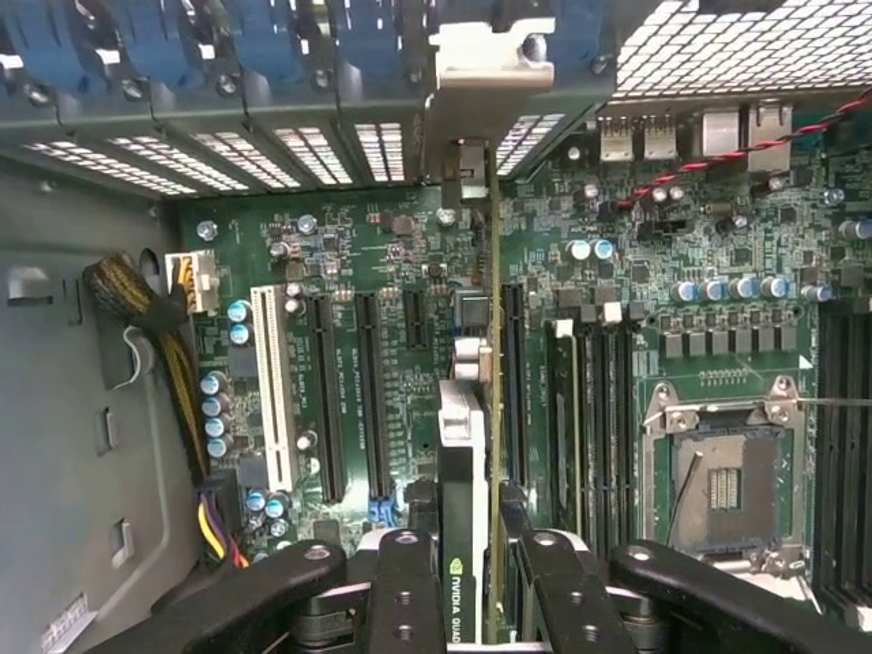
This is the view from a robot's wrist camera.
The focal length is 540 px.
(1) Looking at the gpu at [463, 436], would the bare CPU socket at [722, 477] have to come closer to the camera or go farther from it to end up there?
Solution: Closer.
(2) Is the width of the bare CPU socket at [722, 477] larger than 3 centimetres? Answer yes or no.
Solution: Yes.
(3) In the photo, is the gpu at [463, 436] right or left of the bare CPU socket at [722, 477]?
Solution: Left.
